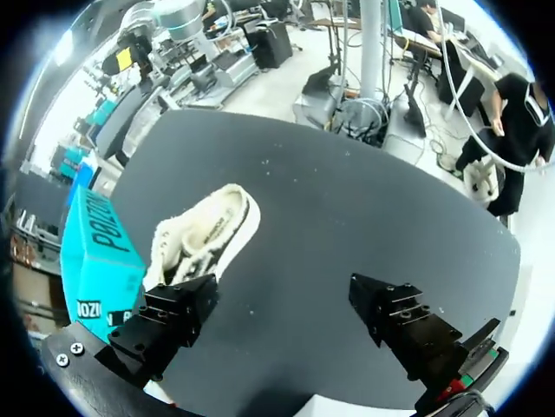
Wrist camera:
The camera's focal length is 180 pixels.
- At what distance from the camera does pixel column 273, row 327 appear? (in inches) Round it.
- 9 in.
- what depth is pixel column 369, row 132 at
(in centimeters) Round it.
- 91 cm.
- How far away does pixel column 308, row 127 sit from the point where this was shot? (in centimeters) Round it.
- 32 cm.
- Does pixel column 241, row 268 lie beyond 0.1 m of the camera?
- Yep.
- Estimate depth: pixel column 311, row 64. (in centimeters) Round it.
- 154 cm.
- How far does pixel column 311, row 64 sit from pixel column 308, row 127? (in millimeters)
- 1962 mm.
